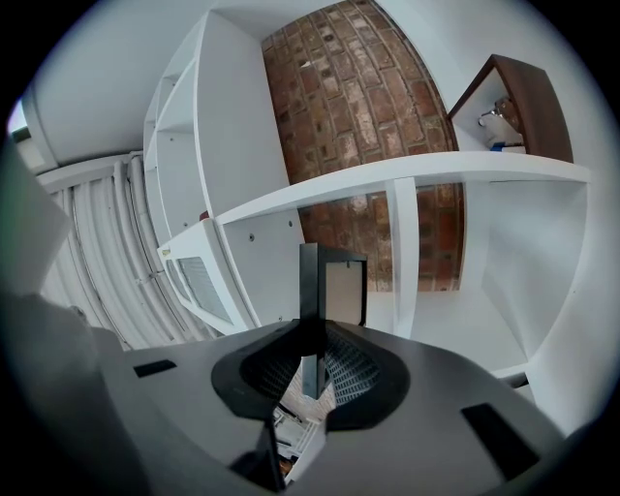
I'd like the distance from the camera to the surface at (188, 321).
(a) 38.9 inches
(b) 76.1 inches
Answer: (a) 38.9 inches
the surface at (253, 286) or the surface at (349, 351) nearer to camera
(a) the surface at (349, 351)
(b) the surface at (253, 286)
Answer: (a) the surface at (349, 351)
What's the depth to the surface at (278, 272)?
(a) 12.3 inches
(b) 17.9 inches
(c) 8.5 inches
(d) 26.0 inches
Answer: (a) 12.3 inches
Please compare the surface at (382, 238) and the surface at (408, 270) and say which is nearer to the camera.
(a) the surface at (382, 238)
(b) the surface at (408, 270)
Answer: (b) the surface at (408, 270)
